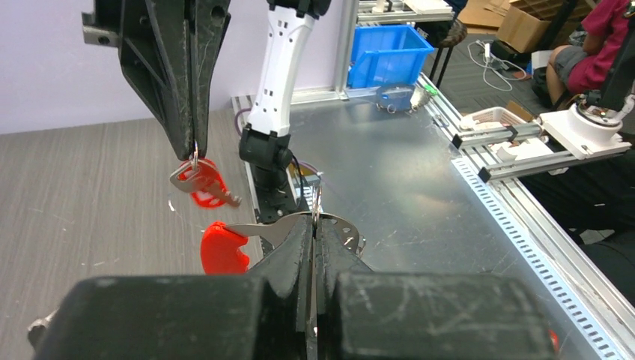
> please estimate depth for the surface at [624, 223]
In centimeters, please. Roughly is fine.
83 cm.
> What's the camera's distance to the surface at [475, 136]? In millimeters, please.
790 mm.
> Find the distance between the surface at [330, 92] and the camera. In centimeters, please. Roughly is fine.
90 cm.
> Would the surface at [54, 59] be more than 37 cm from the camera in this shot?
Yes.
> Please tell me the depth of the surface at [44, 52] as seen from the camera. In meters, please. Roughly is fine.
0.64 m.
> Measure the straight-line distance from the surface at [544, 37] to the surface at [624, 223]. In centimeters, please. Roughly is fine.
256 cm.
